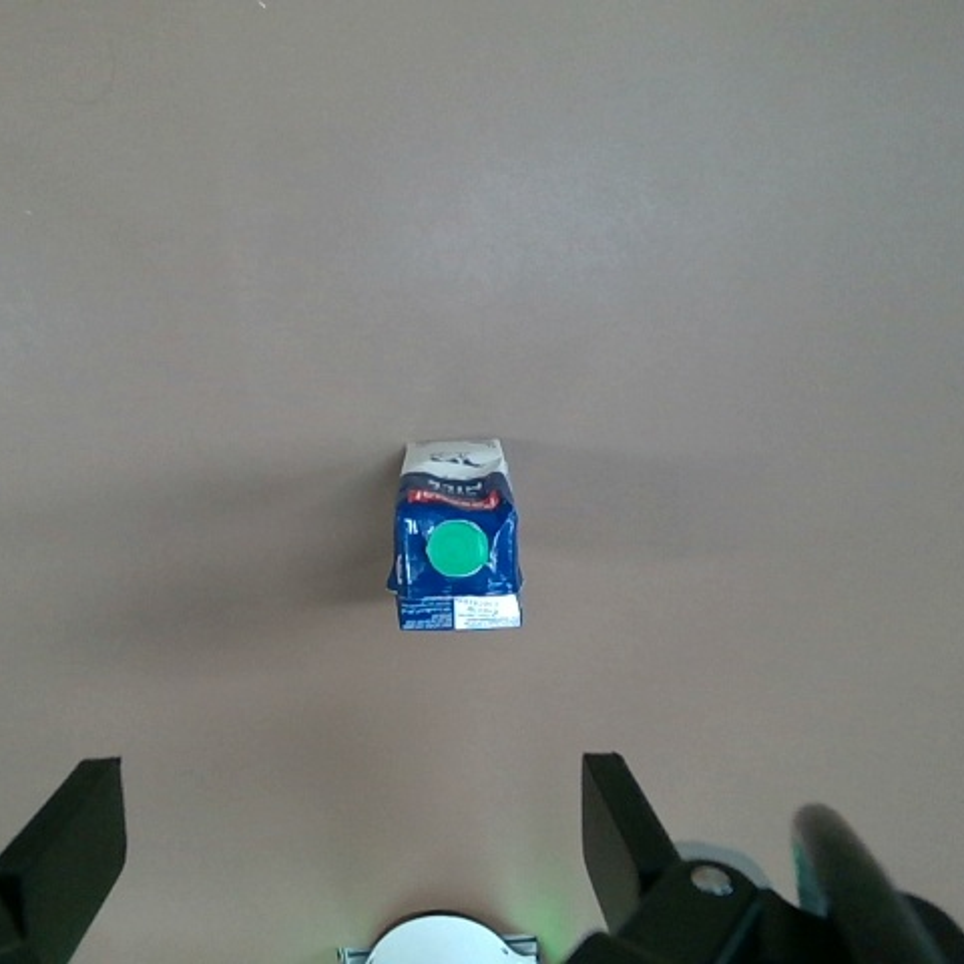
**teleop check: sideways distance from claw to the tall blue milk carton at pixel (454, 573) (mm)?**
right: 42 millimeters

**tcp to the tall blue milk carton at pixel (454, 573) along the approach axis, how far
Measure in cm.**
27.4 centimeters

